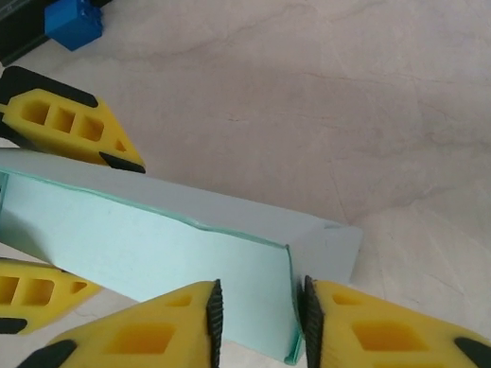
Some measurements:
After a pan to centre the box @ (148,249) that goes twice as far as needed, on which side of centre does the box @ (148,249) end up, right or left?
right
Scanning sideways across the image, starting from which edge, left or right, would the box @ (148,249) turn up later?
right
